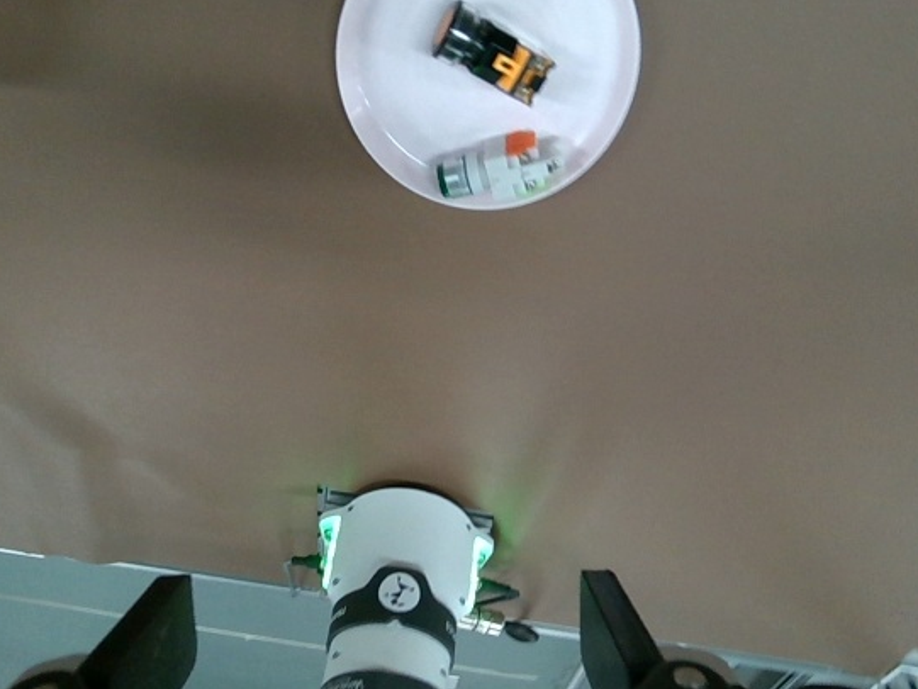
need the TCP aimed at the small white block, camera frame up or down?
Shift up.
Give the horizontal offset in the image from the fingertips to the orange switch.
From here, 5.0 centimetres right.
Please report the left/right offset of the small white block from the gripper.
6.0 centimetres right, approximately.
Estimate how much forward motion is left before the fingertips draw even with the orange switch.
It's 23.1 centimetres.
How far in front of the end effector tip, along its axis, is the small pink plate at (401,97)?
28.2 centimetres along the approach axis.
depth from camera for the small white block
About 42.2 centimetres.
